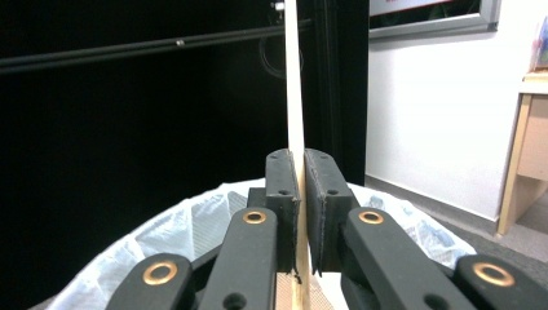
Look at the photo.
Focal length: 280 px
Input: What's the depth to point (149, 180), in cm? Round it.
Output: 112
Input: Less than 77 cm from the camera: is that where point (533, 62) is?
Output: nope
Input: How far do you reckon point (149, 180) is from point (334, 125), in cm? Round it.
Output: 90
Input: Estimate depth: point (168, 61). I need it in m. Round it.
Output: 1.06
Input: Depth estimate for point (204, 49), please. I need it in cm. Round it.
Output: 113
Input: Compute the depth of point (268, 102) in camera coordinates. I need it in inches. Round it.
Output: 54
